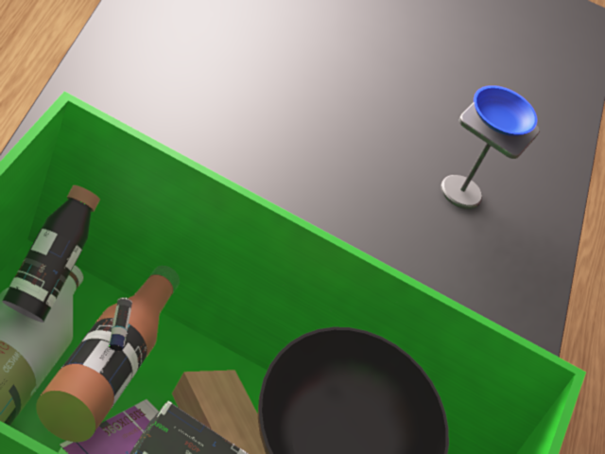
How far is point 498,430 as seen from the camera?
159.0 centimetres

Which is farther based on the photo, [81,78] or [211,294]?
[81,78]

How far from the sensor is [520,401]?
1553mm

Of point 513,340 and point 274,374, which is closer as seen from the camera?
point 274,374

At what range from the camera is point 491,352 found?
152.7cm

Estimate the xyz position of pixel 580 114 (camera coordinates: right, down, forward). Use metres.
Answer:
(0.403, -0.162, 2.183)

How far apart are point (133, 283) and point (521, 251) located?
54.6cm

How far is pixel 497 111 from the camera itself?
1.896 meters

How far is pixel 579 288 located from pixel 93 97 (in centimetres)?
170.2

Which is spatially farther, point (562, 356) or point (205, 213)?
point (562, 356)

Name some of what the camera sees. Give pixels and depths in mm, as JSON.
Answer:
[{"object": "bowl", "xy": [505, 111], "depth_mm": 1901}]

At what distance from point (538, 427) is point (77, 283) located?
1.658 ft

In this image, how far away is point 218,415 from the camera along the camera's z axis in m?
1.469

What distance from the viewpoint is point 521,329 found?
1.843 meters

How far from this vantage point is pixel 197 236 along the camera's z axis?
1.582m

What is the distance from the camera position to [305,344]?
139.6cm

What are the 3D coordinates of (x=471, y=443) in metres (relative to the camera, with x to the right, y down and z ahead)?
(0.181, 0.232, 1.616)

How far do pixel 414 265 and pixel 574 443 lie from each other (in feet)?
4.145
